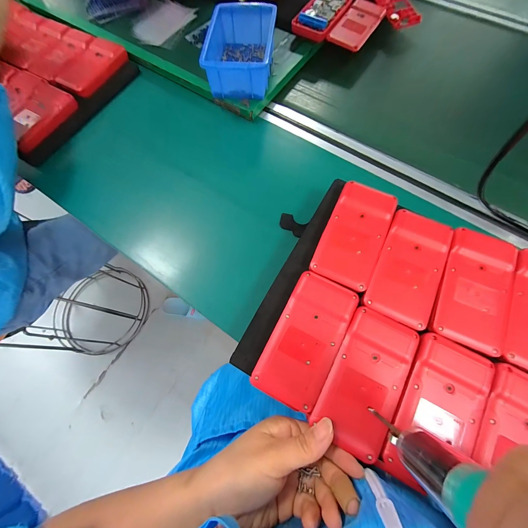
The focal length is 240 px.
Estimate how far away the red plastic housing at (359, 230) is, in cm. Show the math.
Opposite edges: (373, 188), (336, 282)
Actual size ≈ 10.9 cm
Size in pixels = √((373 − 336)² + (282 − 188)²) = 101 px
Distance = focal length × actual size ÷ size in pixels = 240 × 10.9 ÷ 101 = 25.9 cm
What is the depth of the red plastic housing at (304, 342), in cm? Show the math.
Opposite edges: (336, 283), (277, 400)
Actual size ≈ 12.5 cm
Size in pixels = √((336 − 277)² + (400 − 283)²) = 131 px
Distance = focal length × actual size ÷ size in pixels = 240 × 12.5 ÷ 131 = 22.9 cm
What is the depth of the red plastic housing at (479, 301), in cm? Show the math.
Opposite edges: (492, 237), (464, 346)
Actual size ≈ 10.9 cm
Size in pixels = √((492 − 464)² + (346 − 237)²) = 113 px
Distance = focal length × actual size ÷ size in pixels = 240 × 10.9 ÷ 113 = 23.2 cm
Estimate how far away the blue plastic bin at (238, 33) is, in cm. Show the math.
Opposite edges: (238, 2), (238, 99)
Actual size ≈ 15.2 cm
Size in pixels = 99 − 2 = 97 px
Distance = focal length × actual size ÷ size in pixels = 240 × 15.2 ÷ 97 = 37.6 cm
